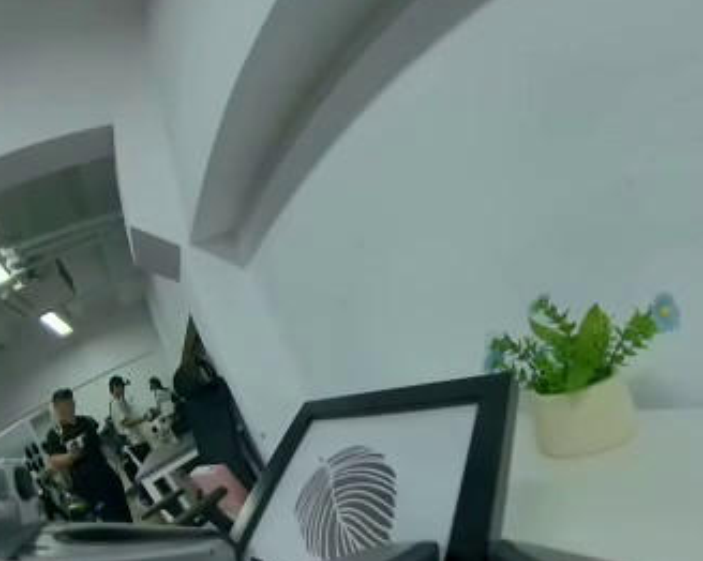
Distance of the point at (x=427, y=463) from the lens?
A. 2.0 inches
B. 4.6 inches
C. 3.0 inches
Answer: B
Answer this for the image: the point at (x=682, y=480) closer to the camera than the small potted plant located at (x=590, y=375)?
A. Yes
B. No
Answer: A
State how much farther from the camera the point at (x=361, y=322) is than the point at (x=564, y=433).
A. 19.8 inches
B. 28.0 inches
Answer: A
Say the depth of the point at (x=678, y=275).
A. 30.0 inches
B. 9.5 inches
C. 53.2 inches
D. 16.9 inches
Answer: B
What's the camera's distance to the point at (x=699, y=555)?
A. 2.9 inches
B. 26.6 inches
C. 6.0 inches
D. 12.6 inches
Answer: A
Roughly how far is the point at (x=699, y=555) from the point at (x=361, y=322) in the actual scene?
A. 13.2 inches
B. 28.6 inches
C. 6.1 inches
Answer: B
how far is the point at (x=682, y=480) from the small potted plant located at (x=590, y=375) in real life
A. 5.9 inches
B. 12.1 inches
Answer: A
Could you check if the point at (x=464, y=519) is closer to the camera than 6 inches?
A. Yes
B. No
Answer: A
